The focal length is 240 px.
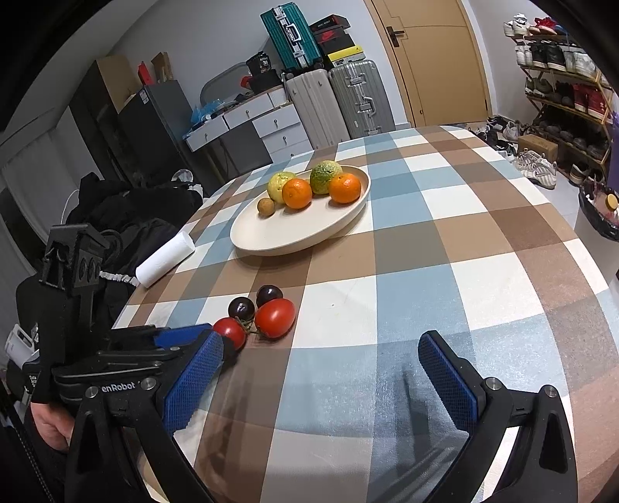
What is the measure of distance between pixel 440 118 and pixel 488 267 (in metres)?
2.37

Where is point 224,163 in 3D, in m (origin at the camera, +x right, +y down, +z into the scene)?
(-0.988, -1.065, 2.126)

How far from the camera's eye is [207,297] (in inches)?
10.38

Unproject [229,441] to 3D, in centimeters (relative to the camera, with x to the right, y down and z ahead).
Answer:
(-6.5, 12.4, 12.8)

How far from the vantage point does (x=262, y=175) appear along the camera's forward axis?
560 mm

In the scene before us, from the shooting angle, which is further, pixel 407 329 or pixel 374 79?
pixel 374 79

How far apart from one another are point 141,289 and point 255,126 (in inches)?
64.96

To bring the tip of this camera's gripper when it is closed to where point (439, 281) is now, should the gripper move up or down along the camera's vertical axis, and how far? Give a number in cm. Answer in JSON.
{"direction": "up", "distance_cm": 2.6}

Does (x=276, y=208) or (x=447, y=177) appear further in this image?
(x=276, y=208)

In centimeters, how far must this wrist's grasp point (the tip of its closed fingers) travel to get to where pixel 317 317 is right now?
5.8

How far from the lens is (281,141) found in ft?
5.42

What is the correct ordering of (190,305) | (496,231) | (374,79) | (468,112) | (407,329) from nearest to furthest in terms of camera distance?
(407,329)
(496,231)
(190,305)
(374,79)
(468,112)

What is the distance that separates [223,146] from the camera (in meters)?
2.06

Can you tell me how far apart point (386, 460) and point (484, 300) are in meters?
0.12

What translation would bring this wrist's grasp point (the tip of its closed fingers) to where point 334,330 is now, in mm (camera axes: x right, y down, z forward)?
(9, 10, 43)

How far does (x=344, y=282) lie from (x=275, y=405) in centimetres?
11.5

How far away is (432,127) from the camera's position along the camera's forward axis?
44.2 centimetres

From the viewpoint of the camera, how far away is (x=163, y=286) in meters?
0.33

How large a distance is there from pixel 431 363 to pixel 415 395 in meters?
0.04

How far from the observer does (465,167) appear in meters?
0.27

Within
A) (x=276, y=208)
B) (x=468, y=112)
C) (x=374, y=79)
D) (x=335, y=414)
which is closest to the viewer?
(x=335, y=414)

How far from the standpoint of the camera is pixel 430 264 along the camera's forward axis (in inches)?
7.18

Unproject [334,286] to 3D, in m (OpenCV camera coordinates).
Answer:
(0.012, 0.016, 0.204)

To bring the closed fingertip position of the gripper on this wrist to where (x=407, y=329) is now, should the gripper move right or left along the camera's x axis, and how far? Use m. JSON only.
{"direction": "right", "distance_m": 0.058}

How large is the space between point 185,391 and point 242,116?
6.429 ft

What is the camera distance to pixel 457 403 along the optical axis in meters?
0.07

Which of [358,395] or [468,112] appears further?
[468,112]
